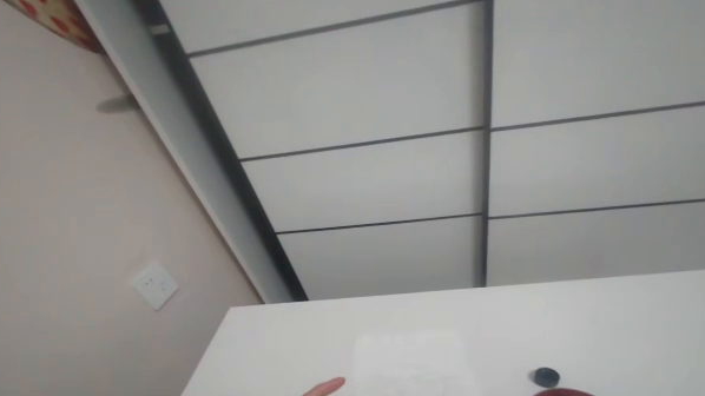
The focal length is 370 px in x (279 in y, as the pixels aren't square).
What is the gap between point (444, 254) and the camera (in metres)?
0.905

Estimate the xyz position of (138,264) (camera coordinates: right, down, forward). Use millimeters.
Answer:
(-382, 158, 650)

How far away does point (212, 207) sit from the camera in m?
0.848

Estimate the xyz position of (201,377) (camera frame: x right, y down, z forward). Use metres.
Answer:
(-0.213, 0.332, 0.473)

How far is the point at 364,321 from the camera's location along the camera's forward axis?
53.1 cm

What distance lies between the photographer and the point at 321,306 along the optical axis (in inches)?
22.66

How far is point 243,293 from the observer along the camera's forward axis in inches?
36.04

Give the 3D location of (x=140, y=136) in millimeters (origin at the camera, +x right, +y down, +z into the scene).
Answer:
(-397, -145, 743)

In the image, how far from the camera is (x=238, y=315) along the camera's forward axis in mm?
597

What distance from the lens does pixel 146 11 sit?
2.631 feet

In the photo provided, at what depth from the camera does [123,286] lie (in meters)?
0.609

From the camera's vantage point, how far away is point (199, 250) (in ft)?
2.644
